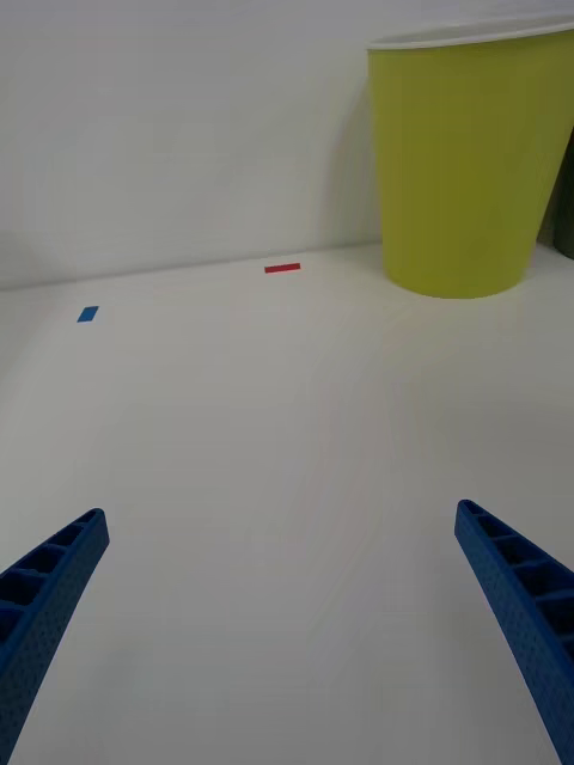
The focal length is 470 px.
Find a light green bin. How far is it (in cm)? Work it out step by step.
Location: (466, 167)
Edge pixels: (470, 38), (490, 295)
Span in the image = √((490 - 470)² + (295 - 38)²) = 258 px
Actual span ≈ 23.4 cm
Distance = focal length · actual span / span in the image = 470 · 23.4 / 258 = 42.6 cm
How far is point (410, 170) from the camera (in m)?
0.422
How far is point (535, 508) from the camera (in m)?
0.286
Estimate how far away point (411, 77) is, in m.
0.368
